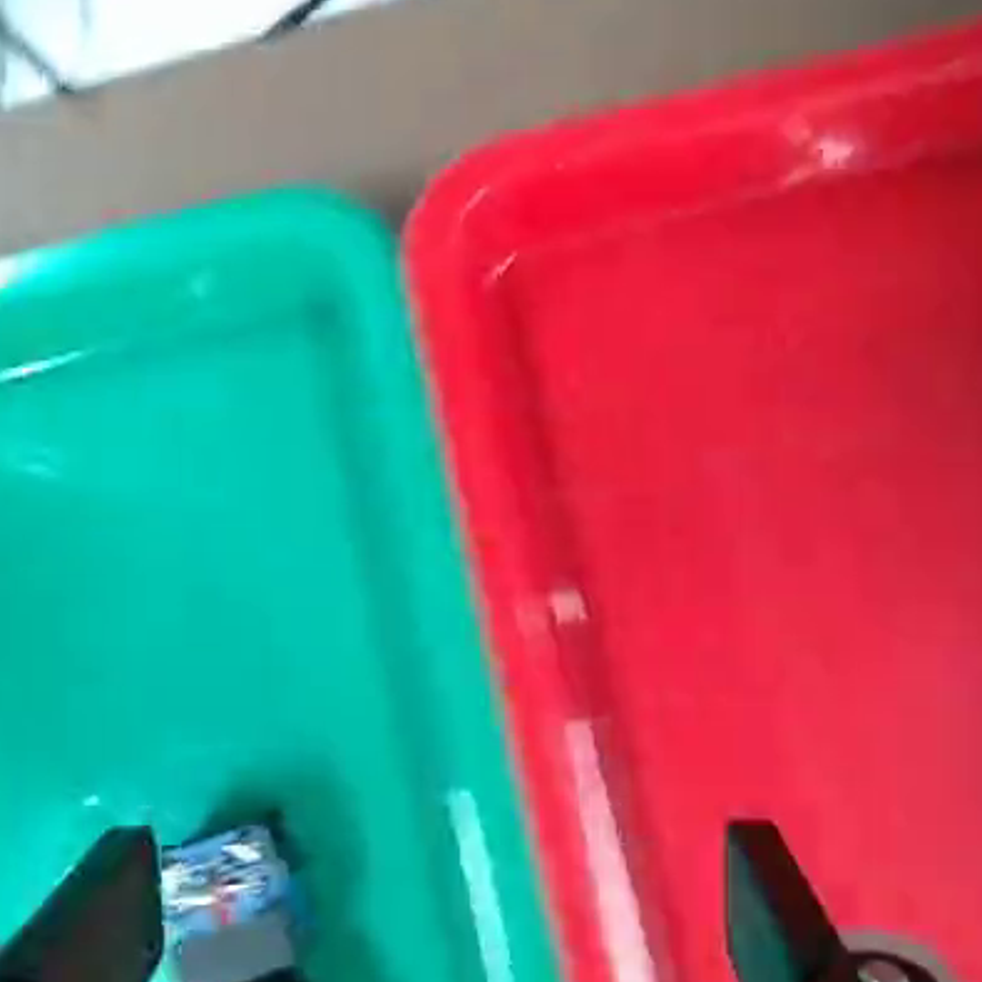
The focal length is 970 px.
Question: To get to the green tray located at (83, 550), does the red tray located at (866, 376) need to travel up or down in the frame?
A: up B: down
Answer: B

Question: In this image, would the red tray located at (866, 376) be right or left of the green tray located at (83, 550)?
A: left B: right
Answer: B

